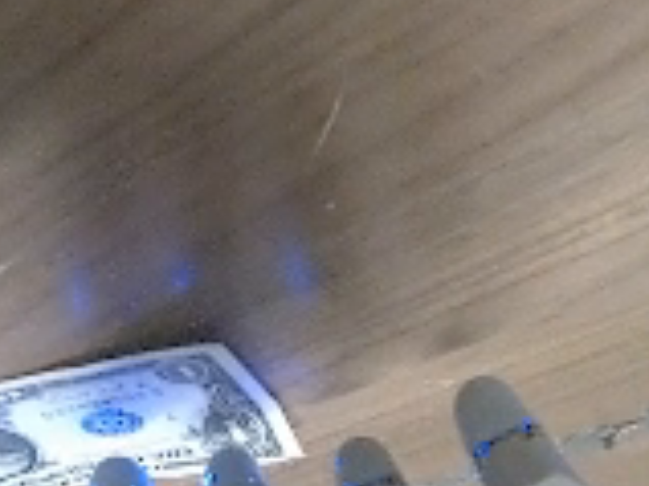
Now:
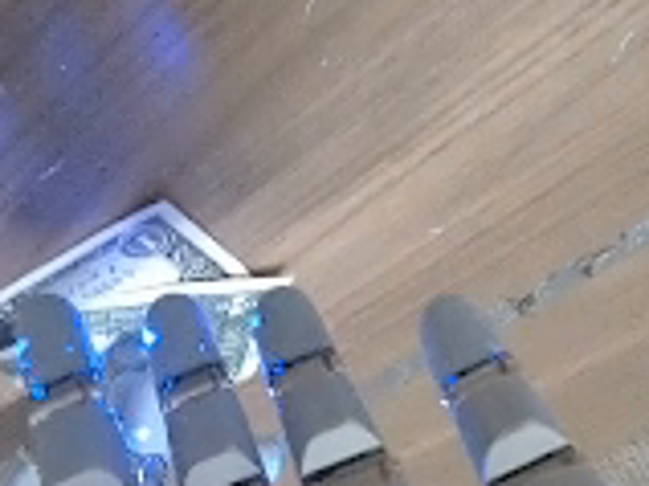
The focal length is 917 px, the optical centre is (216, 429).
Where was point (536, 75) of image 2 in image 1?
[583, 249]
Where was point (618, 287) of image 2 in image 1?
[641, 458]
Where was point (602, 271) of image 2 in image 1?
[625, 441]
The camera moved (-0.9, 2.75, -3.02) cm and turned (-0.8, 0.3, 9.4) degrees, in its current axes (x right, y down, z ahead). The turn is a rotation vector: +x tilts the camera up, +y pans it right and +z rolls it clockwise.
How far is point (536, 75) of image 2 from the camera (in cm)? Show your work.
Match in image 1: (583, 249)
Lens distortion: small, but non-square pixels can throw off triangulation
Depth ≈ 20.2 cm
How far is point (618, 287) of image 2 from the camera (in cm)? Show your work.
Match in image 1: (641, 458)
Lens distortion: small, but non-square pixels can throw off triangulation
Depth ≈ 31.6 cm
